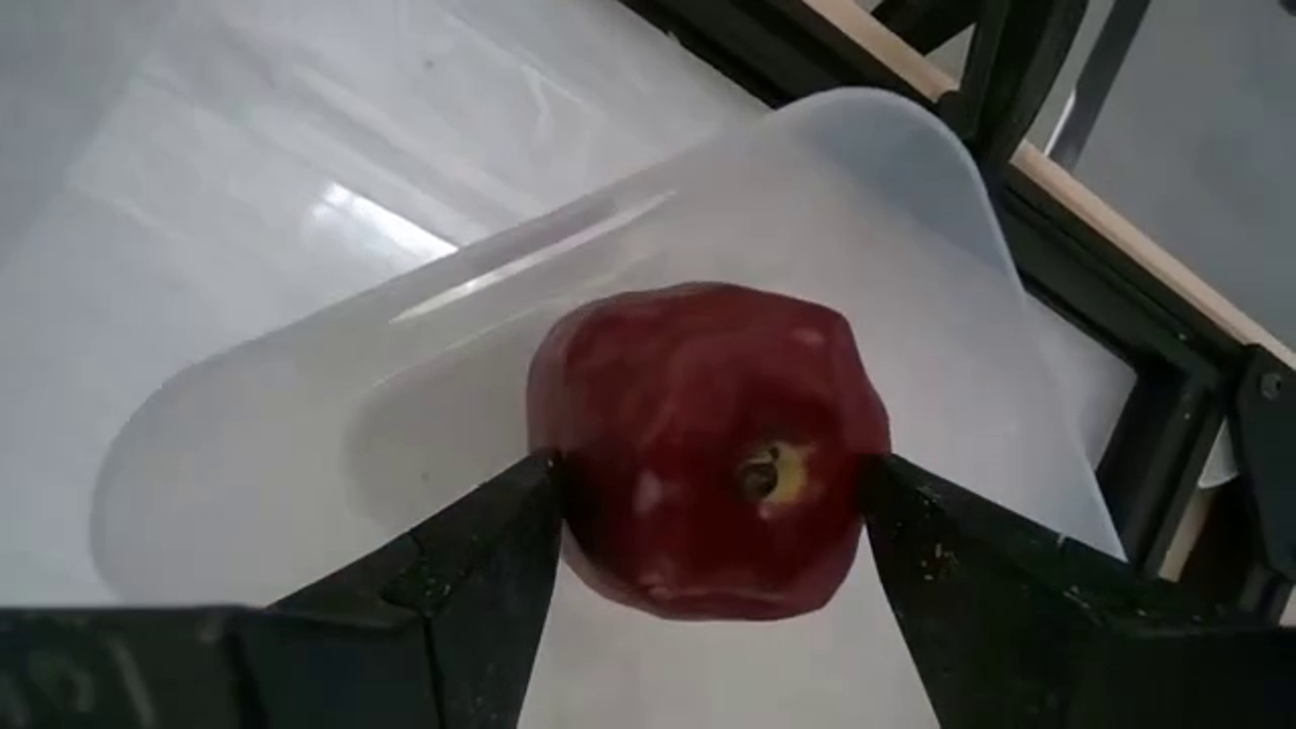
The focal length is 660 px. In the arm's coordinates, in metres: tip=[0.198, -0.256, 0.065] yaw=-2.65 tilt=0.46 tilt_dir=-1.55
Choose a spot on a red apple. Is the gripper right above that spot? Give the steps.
Red apple: pixel (705, 450)
Going straight down, the gripper lands at: (719, 479)
Offset right in the image ~ -0.005 m
Offset up in the image ~ 0.005 m
Image right, in the arm's axes = (cos(yaw), sin(yaw)) = (cos(-2.65), sin(-2.65)) = (-0.882, -0.472)
Image up, in the arm's axes = (-sin(yaw), cos(yaw)) = (0.472, -0.882)
Move = offset right * image right + offset up * image up = -0.005 * (-0.882, -0.472) + 0.005 * (0.472, -0.882) = (0.007, -0.002) m
Target = tip + move = (0.198, -0.256) + (0.007, -0.002) = (0.205, -0.258) m
Distance to move = sqrt(0.007**2 + (-0.002)**2) = 0.007 m
Lined up (within 0.02 m)? 0.007 < 0.02, so yes
